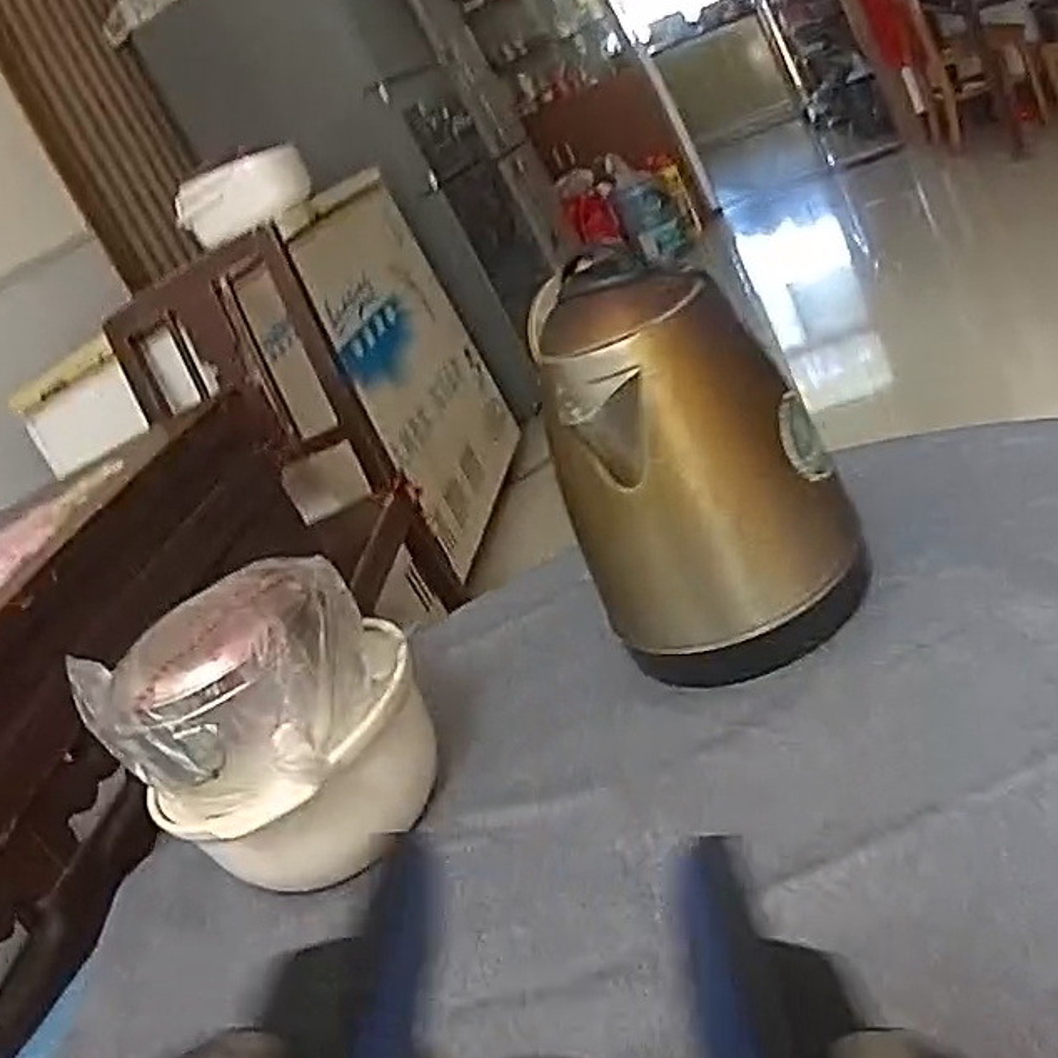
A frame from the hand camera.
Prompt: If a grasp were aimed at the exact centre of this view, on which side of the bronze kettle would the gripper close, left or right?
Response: left

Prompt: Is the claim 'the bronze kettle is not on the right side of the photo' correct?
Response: no

